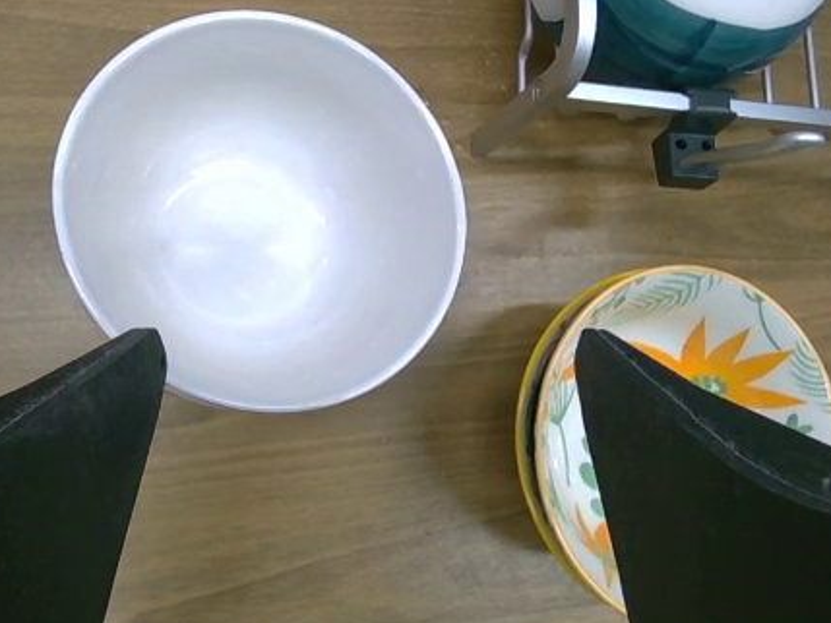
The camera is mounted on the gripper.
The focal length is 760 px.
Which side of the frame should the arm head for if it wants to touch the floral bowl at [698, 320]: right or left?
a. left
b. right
b

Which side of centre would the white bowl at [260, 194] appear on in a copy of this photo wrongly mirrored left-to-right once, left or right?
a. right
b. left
a

